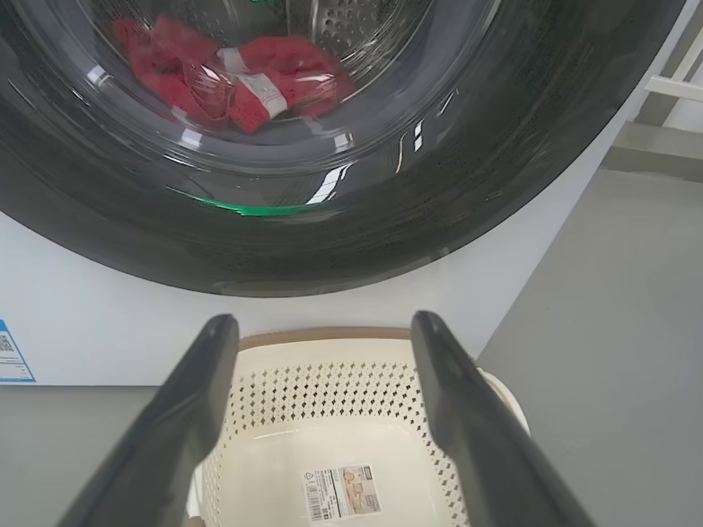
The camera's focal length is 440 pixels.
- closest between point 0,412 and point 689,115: Point 0,412.
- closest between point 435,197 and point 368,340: Point 435,197.
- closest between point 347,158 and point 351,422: Point 347,158.
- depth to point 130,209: 13 in.
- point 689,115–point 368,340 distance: 56 in.
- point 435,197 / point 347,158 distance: 3 in.
